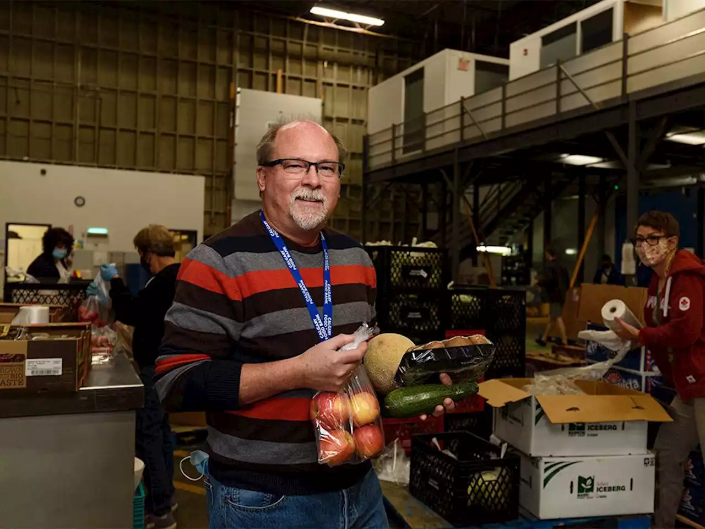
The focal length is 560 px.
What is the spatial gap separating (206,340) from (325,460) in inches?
14.9

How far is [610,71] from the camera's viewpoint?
732 cm

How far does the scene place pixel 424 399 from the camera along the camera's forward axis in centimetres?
138

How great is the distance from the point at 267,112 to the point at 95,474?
443 inches

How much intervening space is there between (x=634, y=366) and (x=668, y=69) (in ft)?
15.2

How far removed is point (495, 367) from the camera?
4.16 metres

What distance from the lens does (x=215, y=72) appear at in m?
12.9

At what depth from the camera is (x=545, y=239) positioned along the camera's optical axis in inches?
464

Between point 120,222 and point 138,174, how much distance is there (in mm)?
878

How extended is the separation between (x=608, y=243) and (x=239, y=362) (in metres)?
14.3

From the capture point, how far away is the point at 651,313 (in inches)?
120

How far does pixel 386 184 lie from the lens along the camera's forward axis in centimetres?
1411

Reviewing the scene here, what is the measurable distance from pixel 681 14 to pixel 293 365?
773 centimetres

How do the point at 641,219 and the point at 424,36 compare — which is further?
the point at 424,36

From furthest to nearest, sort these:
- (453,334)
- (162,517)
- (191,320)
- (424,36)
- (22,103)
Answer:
(424,36)
(22,103)
(453,334)
(162,517)
(191,320)

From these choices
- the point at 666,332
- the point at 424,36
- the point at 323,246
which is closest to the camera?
the point at 323,246

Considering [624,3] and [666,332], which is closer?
[666,332]

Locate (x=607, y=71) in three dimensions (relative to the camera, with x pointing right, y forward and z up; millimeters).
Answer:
(3331, 7359, 2512)

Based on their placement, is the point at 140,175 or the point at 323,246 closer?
the point at 323,246

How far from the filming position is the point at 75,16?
1171cm

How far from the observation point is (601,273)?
1044 cm

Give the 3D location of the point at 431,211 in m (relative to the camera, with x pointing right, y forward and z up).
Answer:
(2.13, 15.20, 1.43)

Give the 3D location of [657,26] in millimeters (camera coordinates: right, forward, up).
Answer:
(3517, 6508, 2742)
